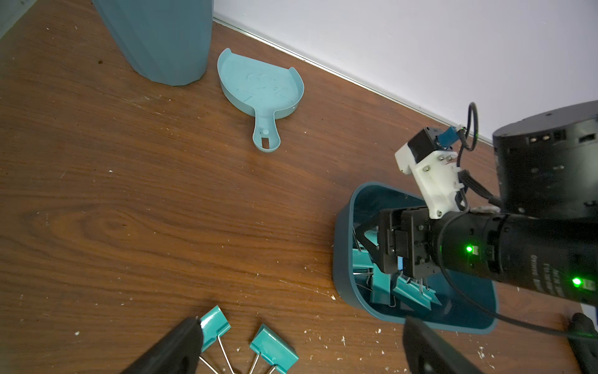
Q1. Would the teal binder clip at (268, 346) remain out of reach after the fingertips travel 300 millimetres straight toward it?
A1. No.

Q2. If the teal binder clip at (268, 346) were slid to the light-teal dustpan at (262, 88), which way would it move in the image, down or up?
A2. Up.

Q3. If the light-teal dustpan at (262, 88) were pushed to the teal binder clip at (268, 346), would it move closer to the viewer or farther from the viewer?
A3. Closer.

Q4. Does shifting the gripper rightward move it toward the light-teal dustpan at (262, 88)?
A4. No.

